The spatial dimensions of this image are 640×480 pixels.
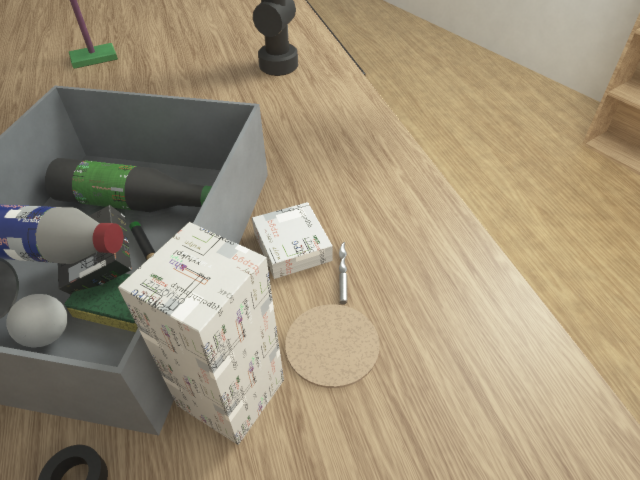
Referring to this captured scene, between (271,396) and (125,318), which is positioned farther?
(125,318)

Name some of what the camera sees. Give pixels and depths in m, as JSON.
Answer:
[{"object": "marker", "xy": [142, 240], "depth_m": 0.635}, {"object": "ball", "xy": [36, 320], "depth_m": 0.510}]

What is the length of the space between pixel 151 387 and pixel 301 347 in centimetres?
16.0

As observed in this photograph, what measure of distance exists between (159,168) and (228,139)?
13.0cm

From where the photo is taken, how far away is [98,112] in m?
0.718

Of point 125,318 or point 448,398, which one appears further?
point 125,318

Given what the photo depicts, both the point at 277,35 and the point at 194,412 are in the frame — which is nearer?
the point at 194,412

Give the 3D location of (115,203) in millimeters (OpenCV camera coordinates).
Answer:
(-273, -49, 665)

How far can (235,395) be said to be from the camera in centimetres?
42.1

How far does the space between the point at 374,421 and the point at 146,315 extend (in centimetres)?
24.7

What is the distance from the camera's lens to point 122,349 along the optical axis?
0.541m

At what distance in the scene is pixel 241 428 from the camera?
46.1 centimetres

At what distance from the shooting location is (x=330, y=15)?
3327 millimetres

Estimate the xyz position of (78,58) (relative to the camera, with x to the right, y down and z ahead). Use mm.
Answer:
(-477, -359, 985)

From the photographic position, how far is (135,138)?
740 mm

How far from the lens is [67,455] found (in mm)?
448

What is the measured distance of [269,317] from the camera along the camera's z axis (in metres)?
0.423

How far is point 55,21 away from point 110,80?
345mm
